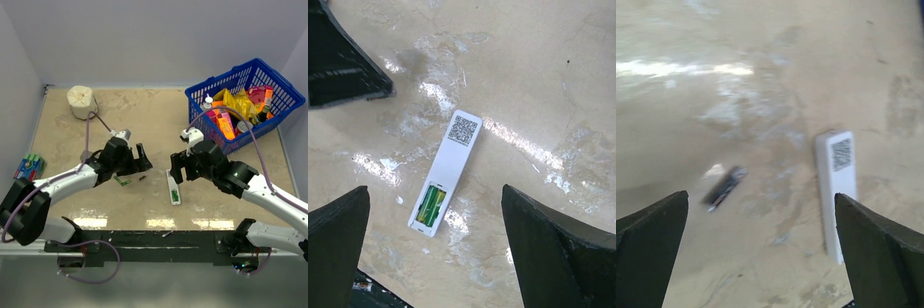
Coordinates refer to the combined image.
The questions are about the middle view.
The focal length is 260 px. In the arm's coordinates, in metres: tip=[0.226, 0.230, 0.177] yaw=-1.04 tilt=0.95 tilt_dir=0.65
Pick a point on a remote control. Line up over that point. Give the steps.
Remote control: pixel (452, 153)
Going straight down, the gripper lands at: (458, 184)
Error right in the image ≈ -0.005 m
Error up in the image ≈ 0.034 m
Image right, in the arm's axes = (cos(yaw), sin(yaw)) = (cos(-1.04), sin(-1.04)) = (0.506, -0.862)
Image up, in the arm's axes = (-sin(yaw), cos(yaw)) = (0.862, 0.506)
Move = error right * image right + error up * image up = -0.005 * (0.506, -0.862) + 0.034 * (0.862, 0.506) = (0.027, 0.022) m
Goal = tip + move = (0.226, 0.230) + (0.027, 0.022) = (0.253, 0.252) m
Distance to move = sqrt(0.027^2 + 0.022^2) = 0.035 m
Already lined up (within 0.02 m)? 0.035 >= 0.02, so no
